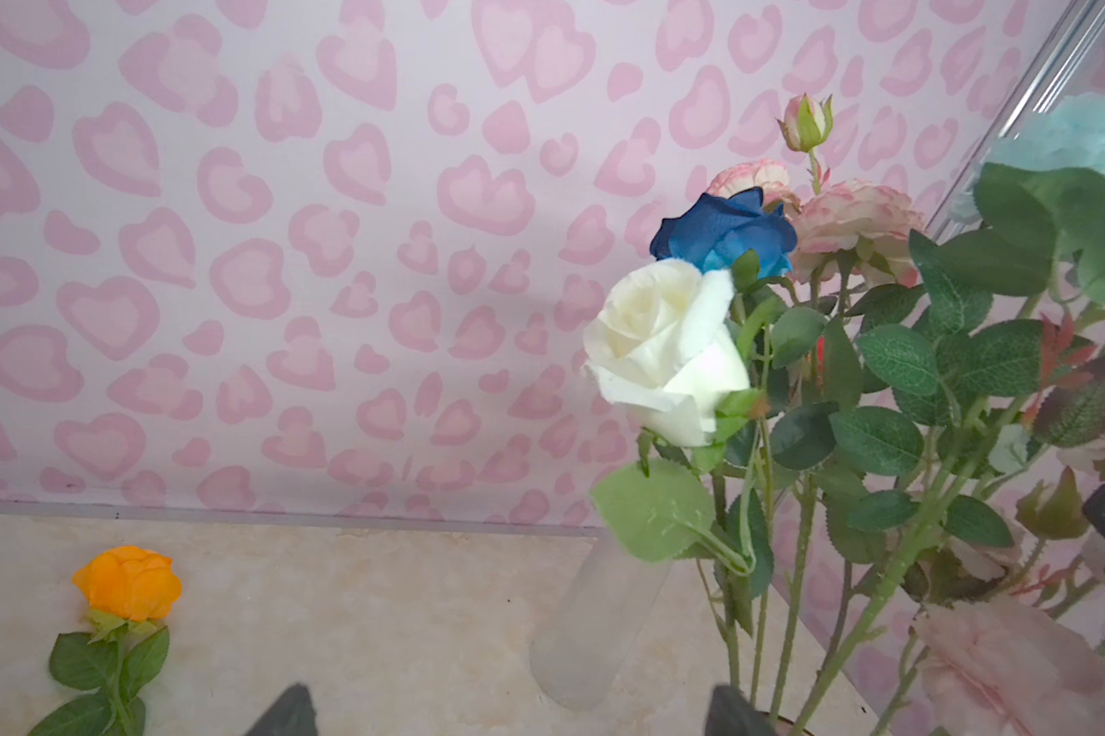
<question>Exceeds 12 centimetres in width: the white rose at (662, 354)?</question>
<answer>no</answer>
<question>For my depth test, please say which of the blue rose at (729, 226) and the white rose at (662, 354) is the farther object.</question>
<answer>the blue rose</answer>
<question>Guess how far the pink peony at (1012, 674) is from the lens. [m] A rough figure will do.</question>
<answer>roughly 0.24 metres</answer>
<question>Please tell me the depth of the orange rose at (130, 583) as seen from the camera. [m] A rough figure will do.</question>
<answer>roughly 0.44 metres</answer>
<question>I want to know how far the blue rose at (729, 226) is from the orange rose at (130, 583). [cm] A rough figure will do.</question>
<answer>roughly 49 centimetres</answer>
